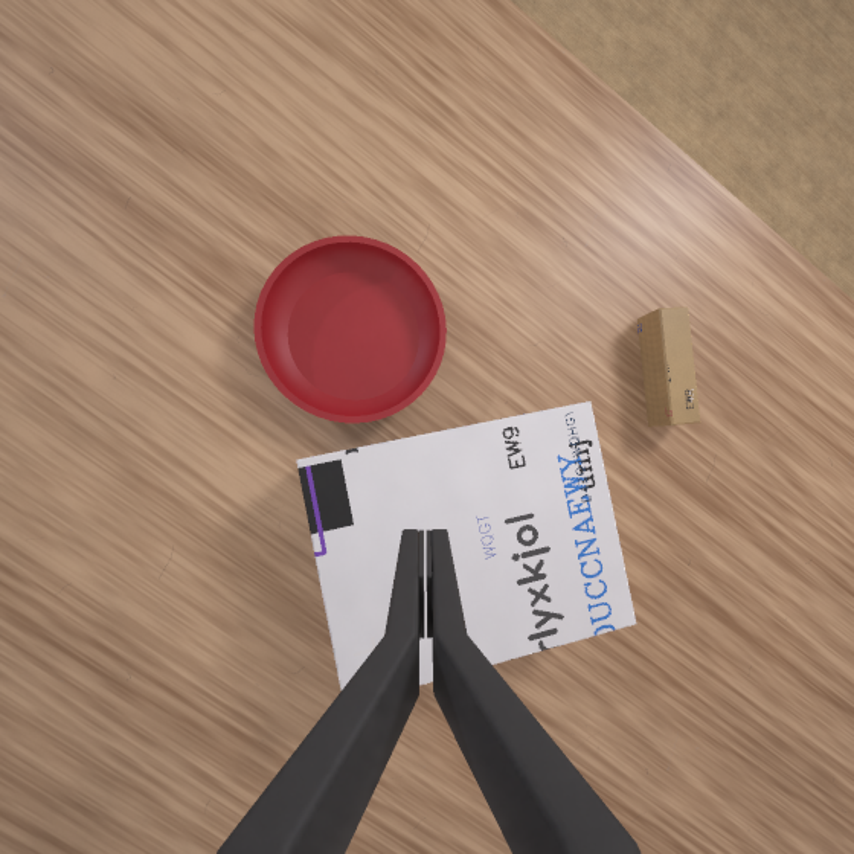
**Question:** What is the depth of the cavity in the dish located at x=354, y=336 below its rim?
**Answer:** 0.5 in

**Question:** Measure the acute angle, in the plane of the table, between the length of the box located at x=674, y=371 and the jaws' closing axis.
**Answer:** 86°

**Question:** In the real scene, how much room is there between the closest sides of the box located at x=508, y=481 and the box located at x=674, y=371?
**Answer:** 2.1 in

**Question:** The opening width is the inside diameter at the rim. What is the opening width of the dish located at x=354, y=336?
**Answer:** 3.3 in

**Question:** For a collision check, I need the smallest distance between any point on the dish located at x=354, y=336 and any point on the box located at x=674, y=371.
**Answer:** 4.4 in

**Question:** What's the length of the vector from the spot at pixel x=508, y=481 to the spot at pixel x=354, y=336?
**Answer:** 4.1 in

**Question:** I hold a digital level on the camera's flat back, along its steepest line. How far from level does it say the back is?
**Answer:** 7°

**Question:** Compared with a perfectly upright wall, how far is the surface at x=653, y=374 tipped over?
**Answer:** 0°

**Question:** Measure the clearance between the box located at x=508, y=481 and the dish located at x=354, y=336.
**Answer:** 0.4 in

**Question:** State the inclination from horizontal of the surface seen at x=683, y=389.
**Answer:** 0°

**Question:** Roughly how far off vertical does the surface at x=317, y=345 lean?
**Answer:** 90°

